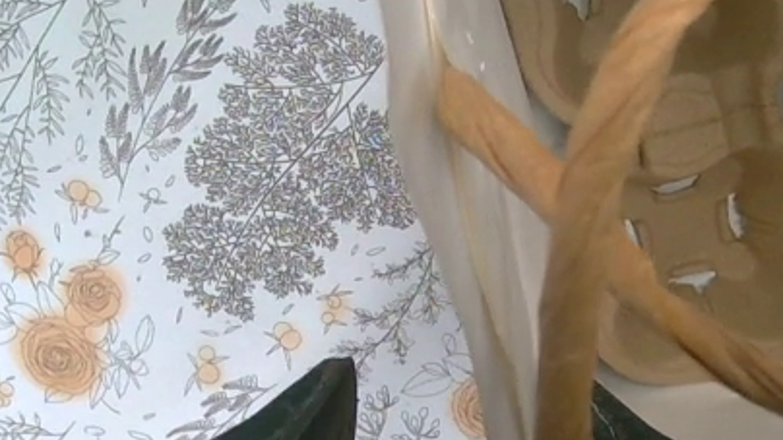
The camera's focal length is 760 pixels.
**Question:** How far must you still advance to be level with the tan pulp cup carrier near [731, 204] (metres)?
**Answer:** Roughly 0.152 metres.

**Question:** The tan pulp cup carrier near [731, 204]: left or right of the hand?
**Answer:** It's right for the tan pulp cup carrier near [731, 204].

